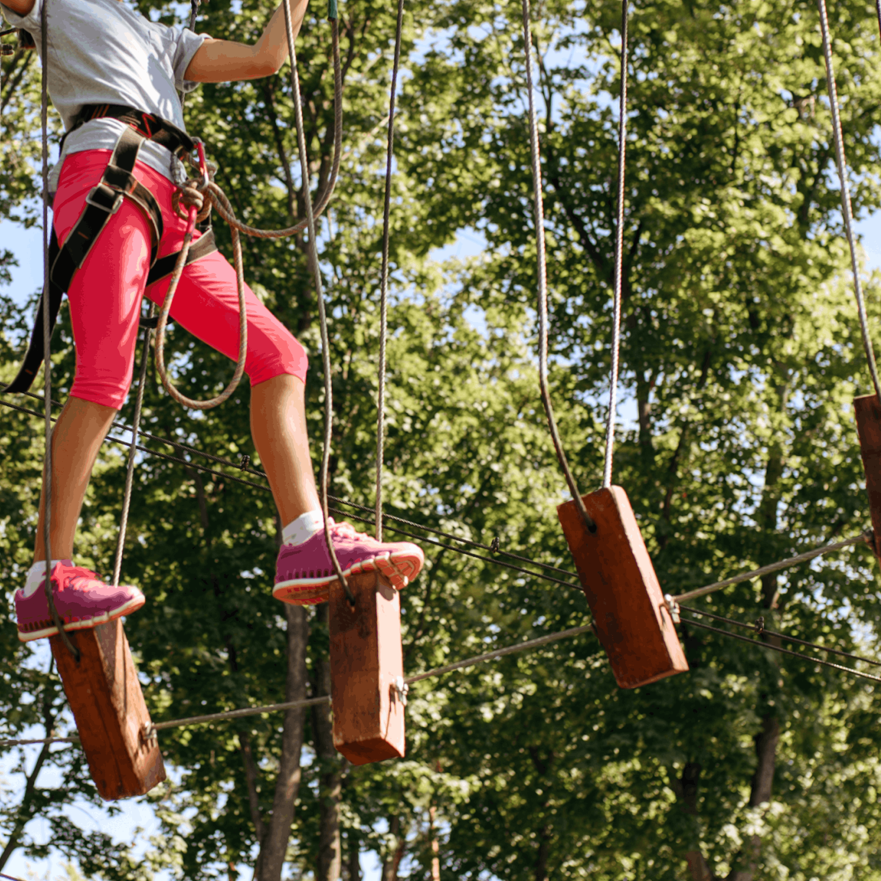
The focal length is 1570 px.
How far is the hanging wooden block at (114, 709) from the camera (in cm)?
292.4
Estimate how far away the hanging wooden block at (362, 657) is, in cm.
277.9
